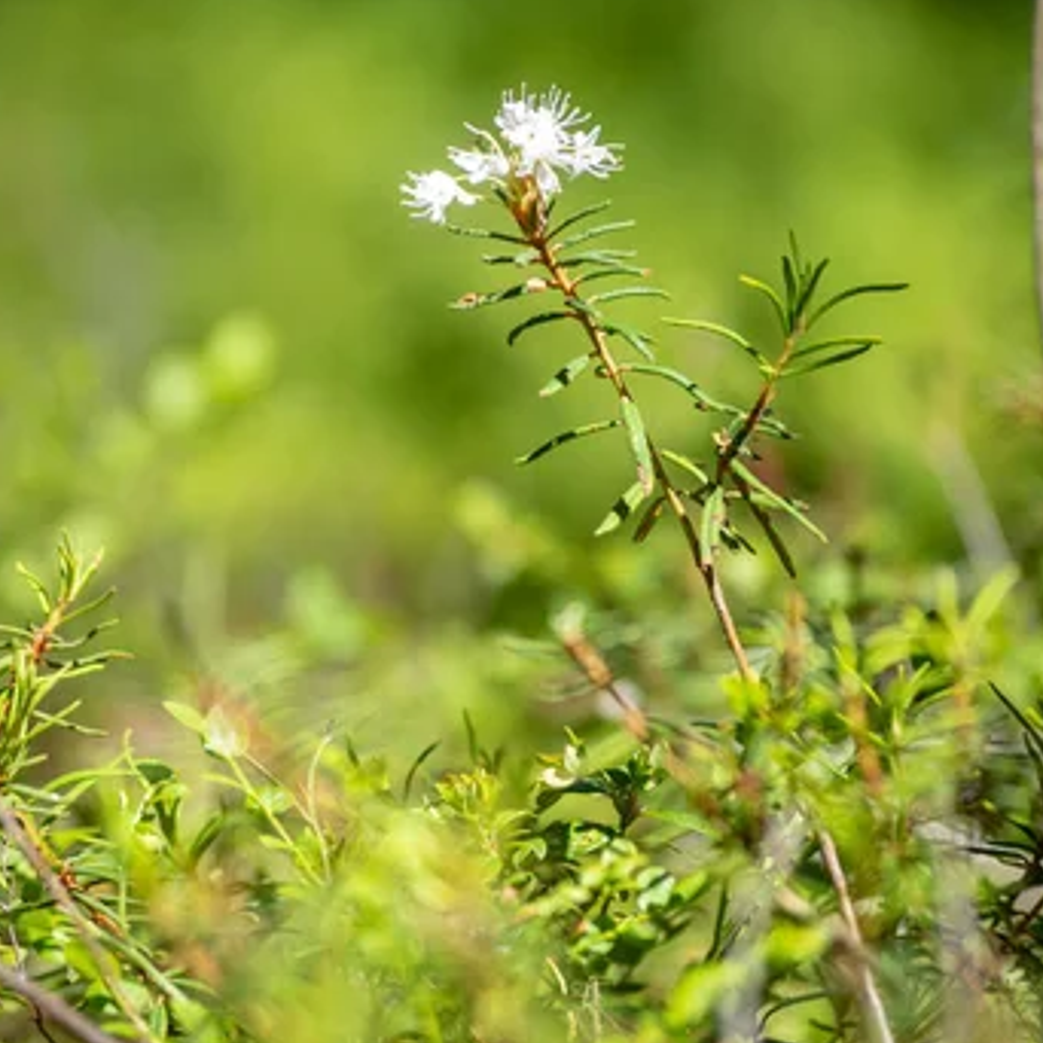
Longest side of the white flower cluster — how long?
~4.1 centimeters
At what distance from the camera does the bare branch at column 876, row 1014 appear?
~58.0 centimeters
